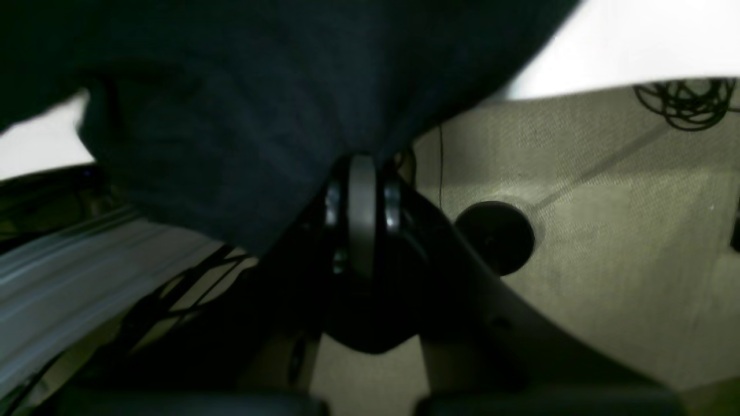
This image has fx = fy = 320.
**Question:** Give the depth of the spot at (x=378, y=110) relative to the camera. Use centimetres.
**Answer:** Its depth is about 11.0 centimetres.

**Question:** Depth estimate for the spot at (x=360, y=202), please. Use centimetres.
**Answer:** It's roughly 9.2 centimetres from the lens.

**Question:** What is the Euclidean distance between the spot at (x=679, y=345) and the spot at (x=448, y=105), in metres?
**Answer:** 1.153 metres or so.

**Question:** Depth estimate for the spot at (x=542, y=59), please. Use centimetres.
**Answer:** About 8.9 centimetres from the camera.

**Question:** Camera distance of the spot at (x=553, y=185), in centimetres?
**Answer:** It's about 77.8 centimetres away.

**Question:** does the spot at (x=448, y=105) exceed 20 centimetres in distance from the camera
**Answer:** no

